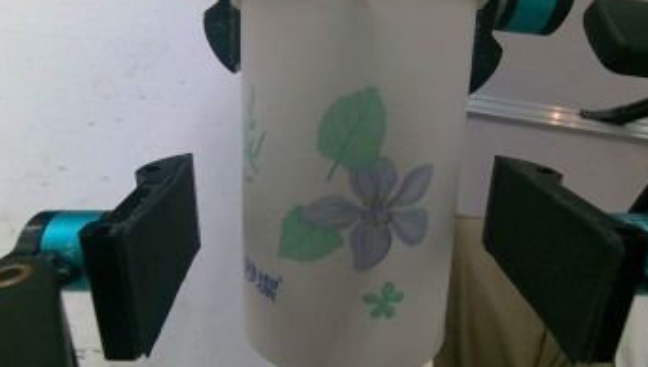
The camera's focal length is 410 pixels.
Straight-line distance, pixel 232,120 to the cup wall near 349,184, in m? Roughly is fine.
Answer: 0.24
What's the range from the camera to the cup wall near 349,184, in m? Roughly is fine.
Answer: 0.08
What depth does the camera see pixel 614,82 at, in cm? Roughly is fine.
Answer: 136
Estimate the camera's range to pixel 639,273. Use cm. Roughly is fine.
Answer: 7
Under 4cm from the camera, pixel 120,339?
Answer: No
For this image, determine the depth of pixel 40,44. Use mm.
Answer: 347
